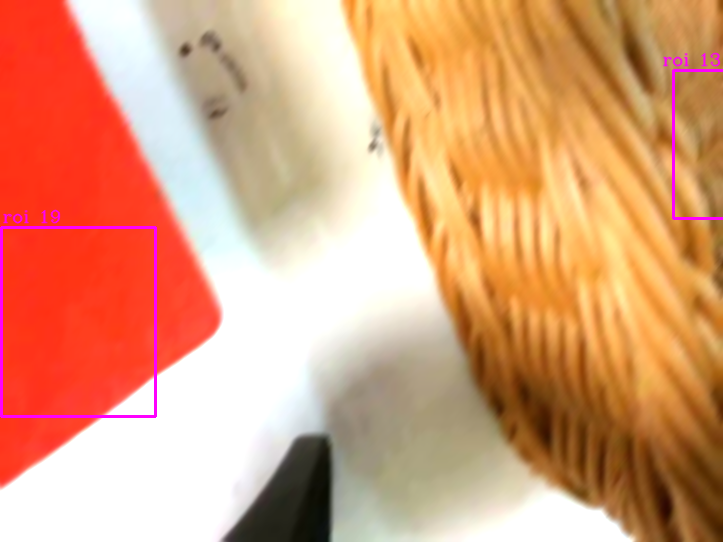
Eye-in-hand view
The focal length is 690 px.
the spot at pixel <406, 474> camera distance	0.157 metres.
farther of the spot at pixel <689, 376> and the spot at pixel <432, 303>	The spot at pixel <432, 303>.
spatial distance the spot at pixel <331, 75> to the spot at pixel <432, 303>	0.057 metres.
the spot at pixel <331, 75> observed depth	0.150 metres.
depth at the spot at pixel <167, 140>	0.126 metres.
